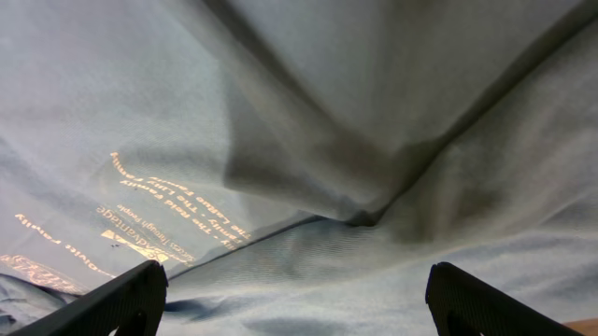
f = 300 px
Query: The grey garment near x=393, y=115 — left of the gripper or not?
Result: Nope
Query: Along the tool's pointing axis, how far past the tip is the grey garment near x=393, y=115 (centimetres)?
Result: 3
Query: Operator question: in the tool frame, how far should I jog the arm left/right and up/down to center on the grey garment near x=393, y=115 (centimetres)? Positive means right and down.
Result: 3, -4
